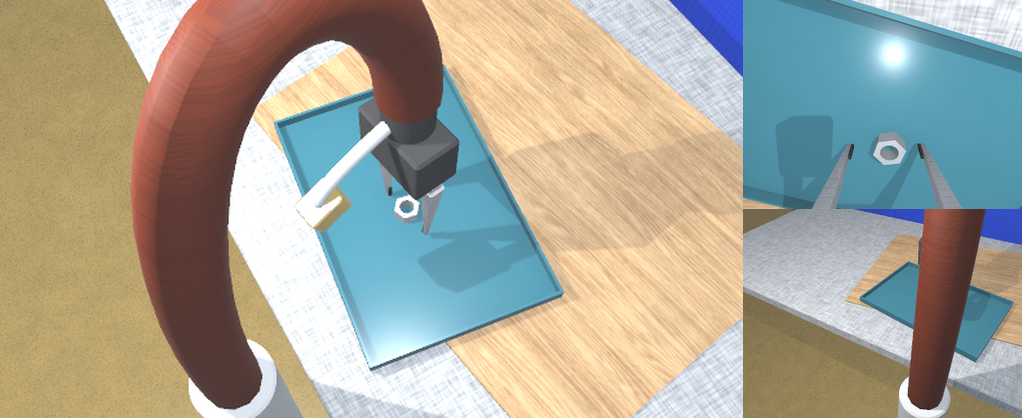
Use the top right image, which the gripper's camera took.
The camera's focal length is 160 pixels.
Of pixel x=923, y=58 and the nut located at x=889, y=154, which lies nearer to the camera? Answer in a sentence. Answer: Pixel x=923, y=58 and the nut located at x=889, y=154 differ in depth, and the closer of them is pixel x=923, y=58.
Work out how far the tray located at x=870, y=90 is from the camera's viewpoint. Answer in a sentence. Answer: Along the camera's viewing axis, the tray located at x=870, y=90 is 13.2 cm out.
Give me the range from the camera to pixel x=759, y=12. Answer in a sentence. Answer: From the viewpoint of this photo, pixel x=759, y=12 is 11.4 cm away.
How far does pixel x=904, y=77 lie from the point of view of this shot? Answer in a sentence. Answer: Judging by eye, pixel x=904, y=77 is 12.5 cm from the camera.
